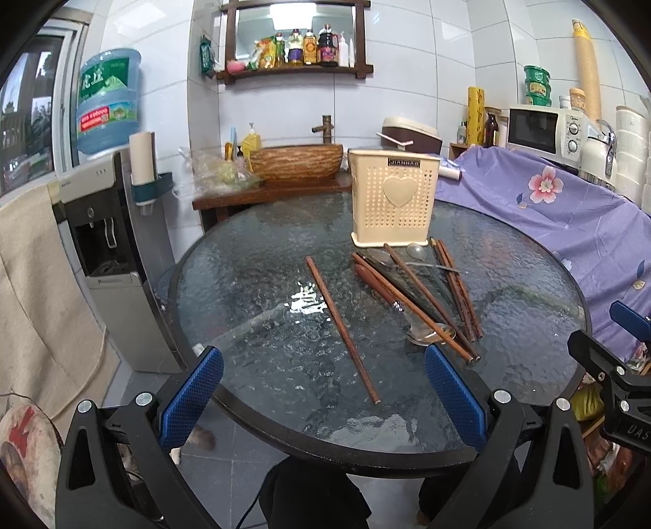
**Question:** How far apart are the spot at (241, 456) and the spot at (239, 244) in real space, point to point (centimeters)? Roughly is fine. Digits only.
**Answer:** 70

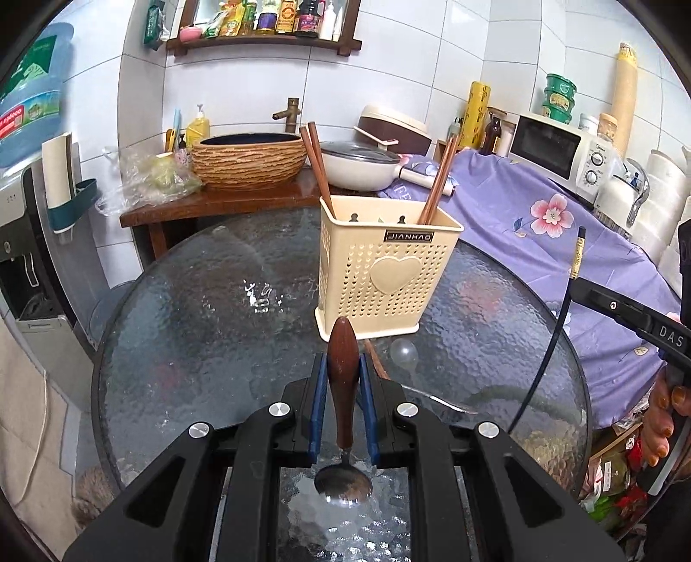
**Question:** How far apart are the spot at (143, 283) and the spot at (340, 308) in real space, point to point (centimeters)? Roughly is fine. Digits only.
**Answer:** 33

